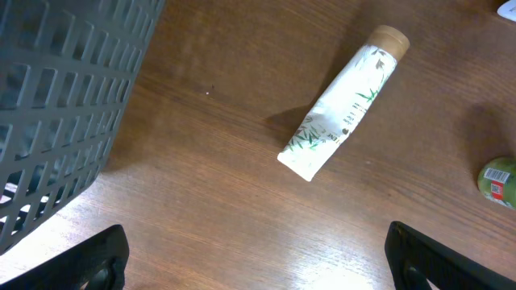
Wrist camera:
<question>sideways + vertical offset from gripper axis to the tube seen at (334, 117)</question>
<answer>Right by 97 millimetres; down by 43 millimetres</answer>
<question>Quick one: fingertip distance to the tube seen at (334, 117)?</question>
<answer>Approximately 269 millimetres</answer>
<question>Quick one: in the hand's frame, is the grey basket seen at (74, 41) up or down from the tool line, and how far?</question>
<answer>Up by 58 millimetres</answer>
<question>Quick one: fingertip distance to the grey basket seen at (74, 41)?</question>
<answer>Approximately 182 millimetres</answer>
